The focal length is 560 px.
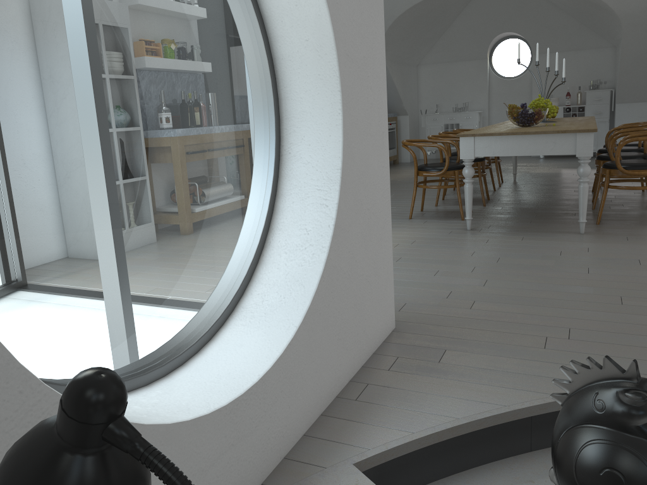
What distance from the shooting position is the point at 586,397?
141cm

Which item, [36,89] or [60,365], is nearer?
[60,365]

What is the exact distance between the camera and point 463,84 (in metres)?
11.0

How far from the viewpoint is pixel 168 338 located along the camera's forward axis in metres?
33.3

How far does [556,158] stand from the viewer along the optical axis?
10006mm

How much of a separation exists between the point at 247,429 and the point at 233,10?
16.9 metres

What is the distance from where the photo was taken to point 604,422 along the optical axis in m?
1.36

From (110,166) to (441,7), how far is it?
39.5 ft

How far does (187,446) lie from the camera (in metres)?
1.28

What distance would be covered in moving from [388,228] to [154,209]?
1375 inches

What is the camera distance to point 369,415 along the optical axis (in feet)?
6.24

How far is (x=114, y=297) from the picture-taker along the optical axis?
1736 cm

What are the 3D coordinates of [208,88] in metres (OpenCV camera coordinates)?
(-7.23, -8.63, 35.11)

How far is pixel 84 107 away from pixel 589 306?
1709cm

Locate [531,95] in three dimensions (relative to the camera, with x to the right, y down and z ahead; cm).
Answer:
(393, -247, 1060)

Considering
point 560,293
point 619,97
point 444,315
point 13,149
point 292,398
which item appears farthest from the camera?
point 13,149

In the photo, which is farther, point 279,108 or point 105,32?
point 105,32

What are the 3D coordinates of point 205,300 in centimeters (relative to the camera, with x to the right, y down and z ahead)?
(-715, 452, 3396)

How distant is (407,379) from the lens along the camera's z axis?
2.15m

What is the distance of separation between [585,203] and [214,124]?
32.9 m

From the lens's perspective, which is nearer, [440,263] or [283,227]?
[283,227]

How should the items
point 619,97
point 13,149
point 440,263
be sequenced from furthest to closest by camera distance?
1. point 13,149
2. point 619,97
3. point 440,263

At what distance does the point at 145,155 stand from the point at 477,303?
3469 cm
